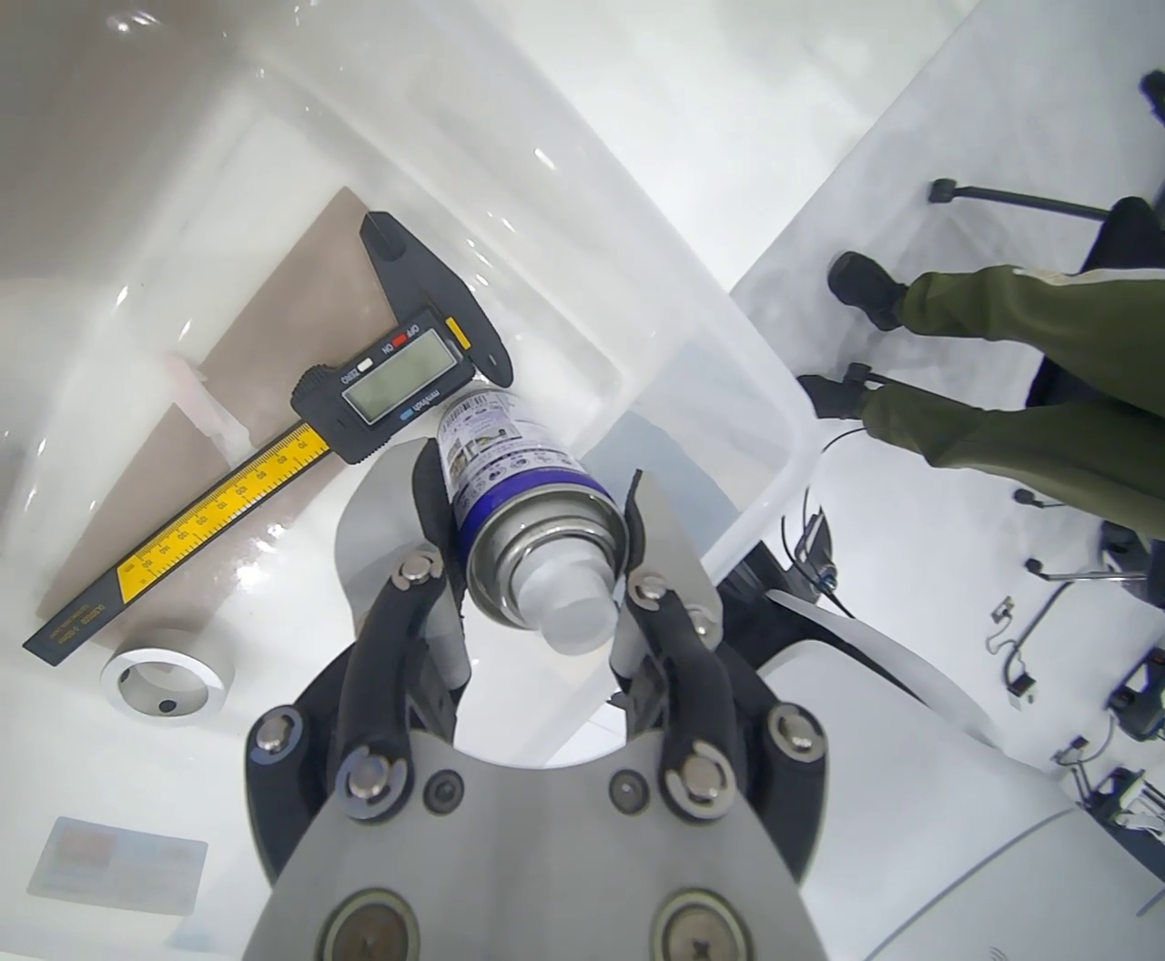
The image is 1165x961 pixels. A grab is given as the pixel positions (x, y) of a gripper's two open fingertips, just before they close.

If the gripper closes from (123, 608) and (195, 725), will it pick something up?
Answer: Yes

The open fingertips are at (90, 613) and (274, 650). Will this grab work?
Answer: No

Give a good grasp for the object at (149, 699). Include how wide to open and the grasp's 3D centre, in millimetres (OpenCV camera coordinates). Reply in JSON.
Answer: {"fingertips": [[89, 642], [253, 693]], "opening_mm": 72, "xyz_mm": [-172, 84, 188]}

